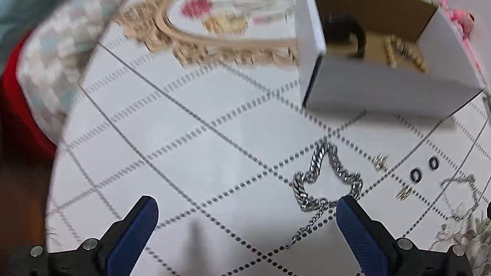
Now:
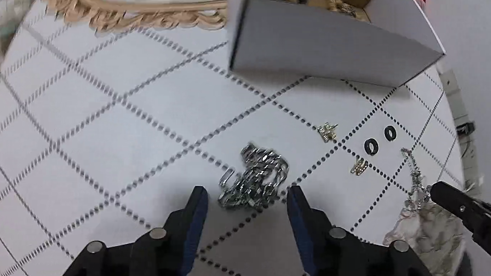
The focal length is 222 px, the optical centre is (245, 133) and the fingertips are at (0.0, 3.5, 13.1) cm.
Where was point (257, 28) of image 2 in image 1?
[328, 81]
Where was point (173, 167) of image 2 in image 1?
[255, 185]
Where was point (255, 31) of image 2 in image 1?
[325, 82]
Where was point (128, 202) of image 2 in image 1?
[213, 211]
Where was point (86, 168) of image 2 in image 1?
[175, 180]
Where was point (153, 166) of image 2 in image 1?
[237, 183]
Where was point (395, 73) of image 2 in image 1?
[441, 109]
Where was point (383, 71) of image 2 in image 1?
[430, 108]
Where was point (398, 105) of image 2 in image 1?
[443, 136]
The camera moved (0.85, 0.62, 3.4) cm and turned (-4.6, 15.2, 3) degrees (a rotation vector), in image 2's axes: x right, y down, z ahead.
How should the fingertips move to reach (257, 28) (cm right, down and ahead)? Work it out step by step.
Match in image 1: (328, 81)
Lens distortion: too large to triangulate
Estimated depth ~ 11.2 cm
Right of the camera ~ 0.6 cm
Down from the camera ~ -5.8 cm
Offset = (right, down, depth) - fingertips = (0.6, -5.8, 11.2) - (0.0, 3.5, 13.1) = (0.6, -9.3, -1.9) cm
Is that point where the fingertips would close? no
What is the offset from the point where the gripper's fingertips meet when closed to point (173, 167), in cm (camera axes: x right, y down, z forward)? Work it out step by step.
Match in image 1: (255, 185)
Lens distortion: too large to triangulate
Estimated depth ~ 12.8 cm
Right of the camera ~ -4.4 cm
Down from the camera ~ 2.0 cm
Offset = (right, down, depth) - fingertips = (-4.4, 2.0, 12.8) - (0.0, 3.5, 13.1) = (-4.4, -1.5, -0.3) cm
Is that point where the fingertips would close? maybe
